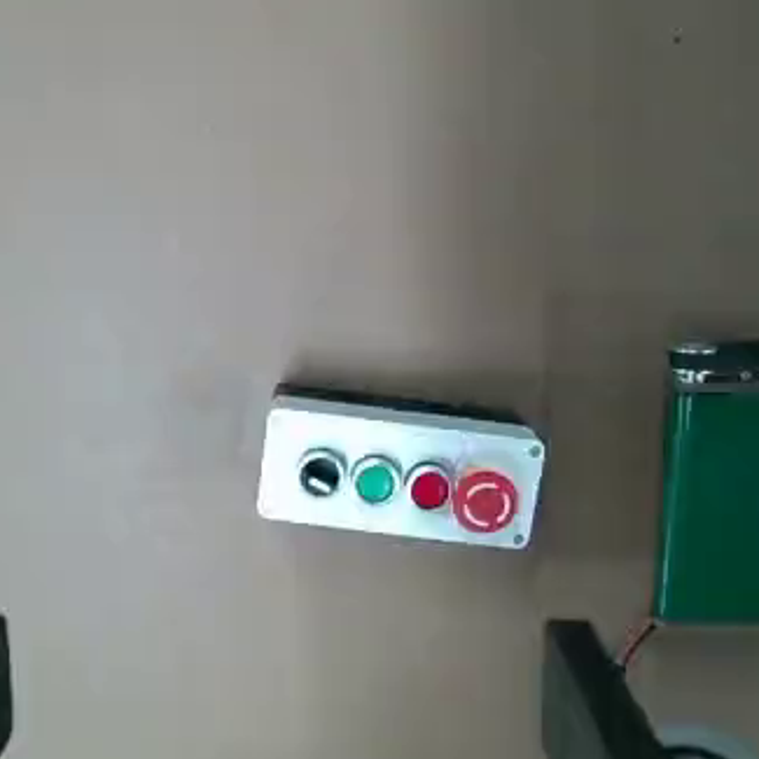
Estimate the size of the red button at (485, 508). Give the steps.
Physical span ≈ 3.6 cm
Edges: (485, 470), (485, 531)
Apparent span = 531 - 470 = 61 px
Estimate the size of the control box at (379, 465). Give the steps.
Physical span ≈ 16.9 cm
Edges: (265, 452), (539, 485)
Apparent span = sqrt((539 - 265)^2 + (485 - 452)^2) = 276 px
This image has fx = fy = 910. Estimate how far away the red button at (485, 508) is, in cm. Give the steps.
Distance from the camera = focal length * physical span / apparent span = 910 * 3.6 / 61 = 53.7 cm
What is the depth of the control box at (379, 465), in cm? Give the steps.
Distance from the camera = focal length * physical span / apparent span = 910 * 16.9 / 276 = 55.7 cm
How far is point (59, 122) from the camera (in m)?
0.577
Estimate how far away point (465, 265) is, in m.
0.598
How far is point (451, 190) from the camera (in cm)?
58.9
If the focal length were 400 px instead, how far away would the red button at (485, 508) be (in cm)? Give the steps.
Distance from the camera = focal length * physical span / apparent span = 400 * 3.6 / 61 = 23.6 cm
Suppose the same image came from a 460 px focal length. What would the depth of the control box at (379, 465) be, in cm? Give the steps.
Distance from the camera = focal length * physical span / apparent span = 460 * 16.9 / 276 = 28.2 cm
